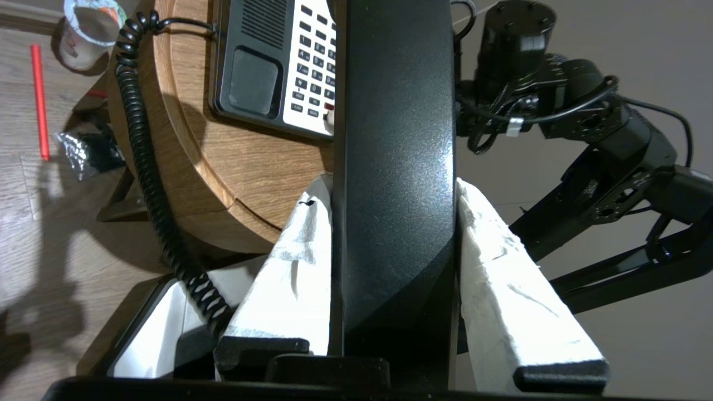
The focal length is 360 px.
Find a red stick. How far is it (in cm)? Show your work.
Pixel: (38, 99)
Endpoints: (35, 44), (45, 160)
Size in the image = sqrt((45 - 35)^2 + (160 - 44)^2) = 116 px
Actual size: about 23.5 cm
Distance from the camera = focal length * actual size / size in the image = 360 * 23.5 / 116 = 72.9 cm
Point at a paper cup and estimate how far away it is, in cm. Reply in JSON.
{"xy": [83, 30], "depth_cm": 65.7}
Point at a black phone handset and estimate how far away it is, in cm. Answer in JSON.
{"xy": [394, 111], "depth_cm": 9.7}
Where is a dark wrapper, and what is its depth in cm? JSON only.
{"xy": [83, 153], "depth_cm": 76.0}
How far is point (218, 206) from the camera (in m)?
0.344
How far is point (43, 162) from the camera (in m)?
0.713
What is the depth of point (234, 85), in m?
0.340
